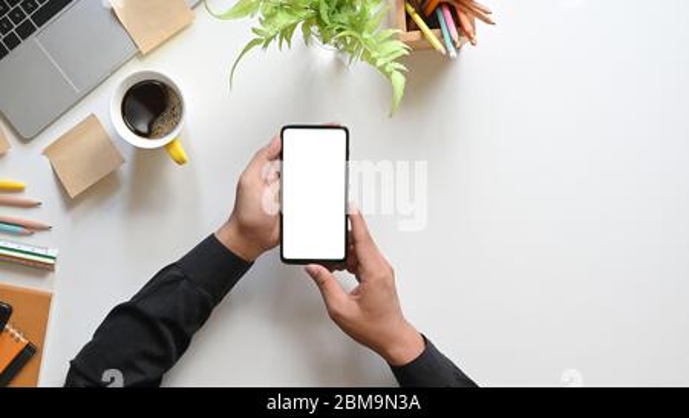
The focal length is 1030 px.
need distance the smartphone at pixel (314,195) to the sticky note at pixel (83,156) I'd say 29.5 centimetres.
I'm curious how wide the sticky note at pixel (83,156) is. roughly 7.1 centimetres
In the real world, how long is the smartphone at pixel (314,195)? Somewhere around 15.6 centimetres.
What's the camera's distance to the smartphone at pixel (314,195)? About 118.0 centimetres from the camera.
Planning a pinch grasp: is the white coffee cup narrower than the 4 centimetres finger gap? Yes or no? no
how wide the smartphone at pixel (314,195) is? Looks like 7.5 centimetres.
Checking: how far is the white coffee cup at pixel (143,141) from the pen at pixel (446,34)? ~37.2 centimetres
